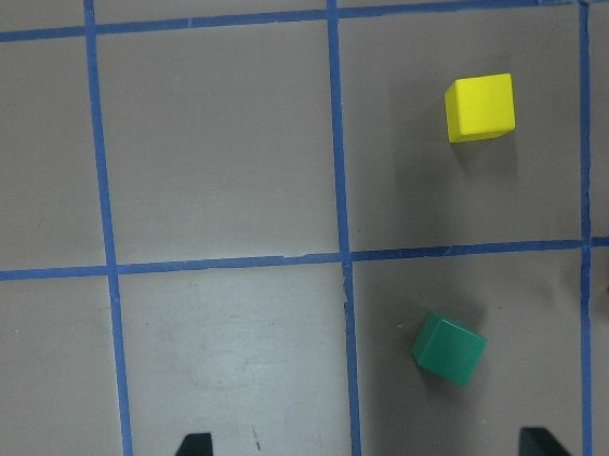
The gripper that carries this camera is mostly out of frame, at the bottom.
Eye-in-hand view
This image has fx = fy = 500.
Measured against the claw, the block at x=479, y=105 lies right.
In the pointing direction, the distance still to close between the jaws and the block at x=479, y=105 is thirty centimetres.
In the eye-in-hand camera, the up/down gap between the gripper's aim and the block at x=479, y=105 is sixteen centimetres up.
